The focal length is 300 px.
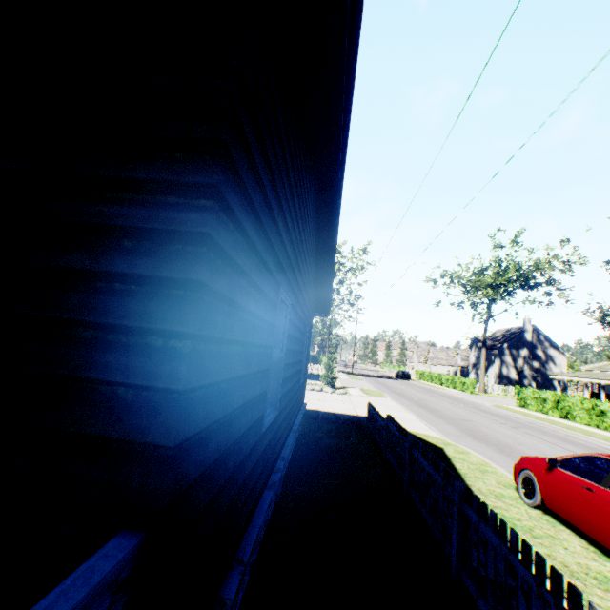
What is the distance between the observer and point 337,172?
5375mm

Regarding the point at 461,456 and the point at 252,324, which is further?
the point at 461,456

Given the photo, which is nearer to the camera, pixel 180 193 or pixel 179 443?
pixel 179 443

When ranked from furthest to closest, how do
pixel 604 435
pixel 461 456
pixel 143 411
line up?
pixel 604 435
pixel 461 456
pixel 143 411

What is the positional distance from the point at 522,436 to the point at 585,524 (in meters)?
11.5

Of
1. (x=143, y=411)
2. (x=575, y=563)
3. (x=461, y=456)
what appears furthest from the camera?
(x=461, y=456)

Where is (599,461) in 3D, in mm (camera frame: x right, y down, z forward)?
(5257, 2803, 5453)

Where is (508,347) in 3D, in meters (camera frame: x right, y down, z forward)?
(33.00, 6.88, 49.47)

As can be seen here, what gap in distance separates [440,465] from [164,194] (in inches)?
223

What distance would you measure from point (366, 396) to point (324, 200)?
60.6 ft

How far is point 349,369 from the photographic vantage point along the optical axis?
228 ft

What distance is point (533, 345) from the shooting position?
49250 mm

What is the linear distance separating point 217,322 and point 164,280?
0.37m

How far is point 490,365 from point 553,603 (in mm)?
57684

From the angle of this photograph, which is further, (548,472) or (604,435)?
(604,435)

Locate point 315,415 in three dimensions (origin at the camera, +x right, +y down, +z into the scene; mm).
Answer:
(430, 4729, 13102)

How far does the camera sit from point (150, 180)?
57.9 inches

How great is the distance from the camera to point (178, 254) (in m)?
1.40

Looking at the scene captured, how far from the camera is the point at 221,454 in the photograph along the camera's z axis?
1.93 m

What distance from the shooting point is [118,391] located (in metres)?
1.32

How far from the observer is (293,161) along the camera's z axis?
3508 millimetres

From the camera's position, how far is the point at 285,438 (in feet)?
19.0

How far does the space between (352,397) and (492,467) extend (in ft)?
42.3
